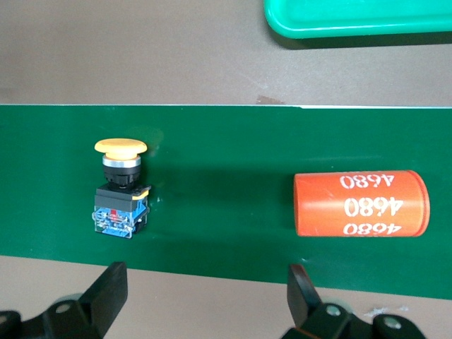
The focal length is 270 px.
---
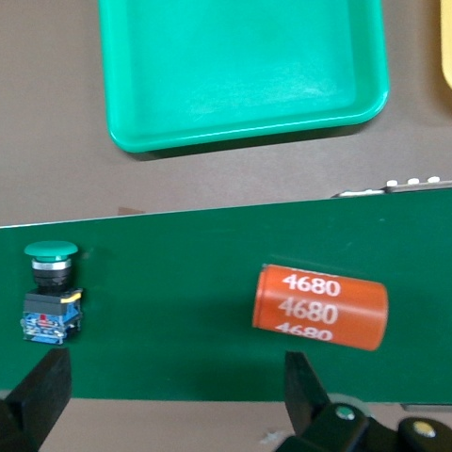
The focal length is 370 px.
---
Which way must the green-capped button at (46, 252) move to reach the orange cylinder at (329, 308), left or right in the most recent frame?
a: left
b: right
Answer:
b
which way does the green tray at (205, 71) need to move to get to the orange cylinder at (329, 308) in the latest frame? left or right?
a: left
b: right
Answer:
b
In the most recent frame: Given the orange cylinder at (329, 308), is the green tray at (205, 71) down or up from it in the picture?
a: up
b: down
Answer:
a
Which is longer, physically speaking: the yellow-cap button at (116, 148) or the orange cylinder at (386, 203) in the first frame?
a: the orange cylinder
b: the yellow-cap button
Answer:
a
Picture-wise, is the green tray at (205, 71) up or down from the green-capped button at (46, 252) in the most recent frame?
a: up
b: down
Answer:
a
